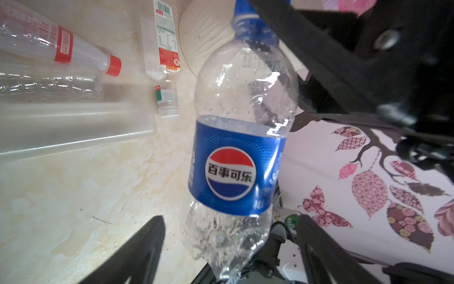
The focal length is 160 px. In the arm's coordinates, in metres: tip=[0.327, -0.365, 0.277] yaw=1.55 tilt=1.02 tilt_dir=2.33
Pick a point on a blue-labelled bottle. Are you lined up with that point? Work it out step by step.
Blue-labelled bottle: at (237, 148)
Going straight down, the gripper lands at: (108, 189)
Offset right in the picture ≈ -0.015 m, after correcting for the viewing angle (in raw pixels, the point is right of the landing spot)
Offset up in the picture ≈ 0.042 m
Picture right, in the arm's axes = (cos(yaw), sin(yaw)) = (cos(1.55), sin(1.55)) = (0.021, 1.000)
Picture up, in the arm's axes = (-sin(yaw), cos(yaw)) = (-1.000, 0.021)
Move = offset right · picture right + offset up · picture up = -0.015 · (0.021, 1.000) + 0.042 · (-1.000, 0.021) = (-0.042, -0.014) m
New position = tip + move = (0.327, -0.365) + (-0.042, -0.014) = (0.285, -0.379) m
Distance to move = √((-0.042)² + (-0.014)²) = 0.044 m
Lined up (within 0.02 m)? 0.044 ≥ 0.02, so no
